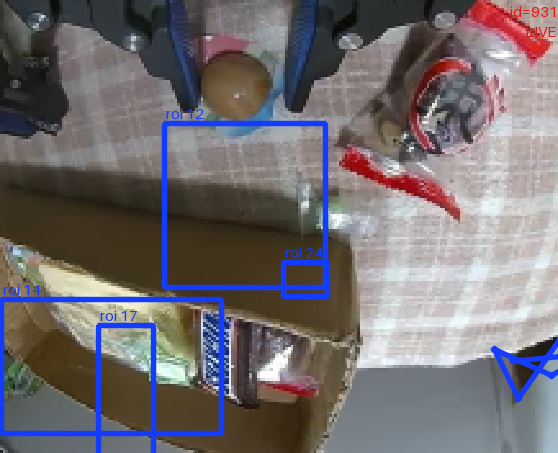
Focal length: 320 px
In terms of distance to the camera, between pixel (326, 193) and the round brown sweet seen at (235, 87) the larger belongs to pixel (326, 193).
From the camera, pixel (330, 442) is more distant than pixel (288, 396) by 27cm.
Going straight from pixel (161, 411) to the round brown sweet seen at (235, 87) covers 24cm.
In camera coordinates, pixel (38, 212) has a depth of 15cm.
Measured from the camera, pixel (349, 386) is 11cm away.
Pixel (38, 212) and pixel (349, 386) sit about 18cm from each other.
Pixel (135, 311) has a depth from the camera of 14cm.
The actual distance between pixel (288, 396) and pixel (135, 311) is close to 14cm.
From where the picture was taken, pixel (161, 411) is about 21cm away.
